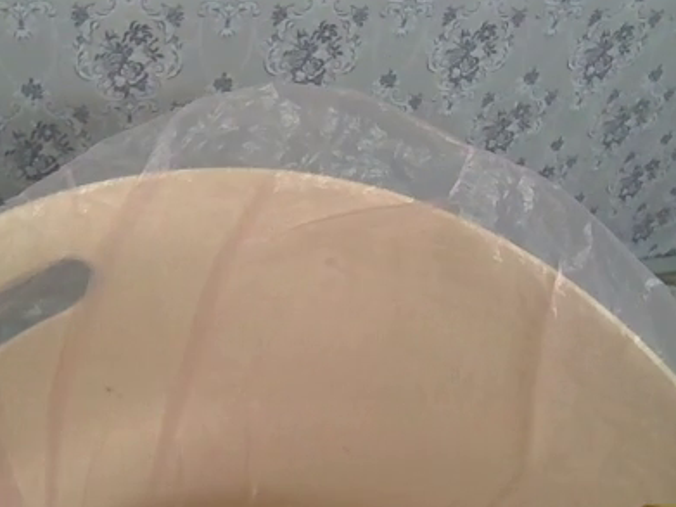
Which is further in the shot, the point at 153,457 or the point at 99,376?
the point at 153,457

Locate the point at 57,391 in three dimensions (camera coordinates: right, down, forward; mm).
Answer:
(-113, 56, 263)

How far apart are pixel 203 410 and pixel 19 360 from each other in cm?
11.0

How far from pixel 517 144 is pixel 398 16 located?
0.177 meters

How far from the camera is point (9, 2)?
35.2 centimetres

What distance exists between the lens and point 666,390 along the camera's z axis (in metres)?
0.213

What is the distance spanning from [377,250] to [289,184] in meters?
0.042

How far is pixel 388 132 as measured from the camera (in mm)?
240

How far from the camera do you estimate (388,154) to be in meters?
0.241

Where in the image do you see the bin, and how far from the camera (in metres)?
(405, 398), 0.296 metres

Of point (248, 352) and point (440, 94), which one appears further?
point (440, 94)

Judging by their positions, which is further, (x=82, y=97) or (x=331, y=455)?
(x=82, y=97)

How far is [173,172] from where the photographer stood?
22.9cm

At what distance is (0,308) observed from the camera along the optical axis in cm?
21.5

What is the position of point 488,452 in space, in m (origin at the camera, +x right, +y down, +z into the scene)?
(0.061, 0.081, 0.279)

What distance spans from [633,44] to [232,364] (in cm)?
40.3

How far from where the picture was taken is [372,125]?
0.240 metres

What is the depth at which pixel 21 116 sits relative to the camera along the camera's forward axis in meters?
0.399
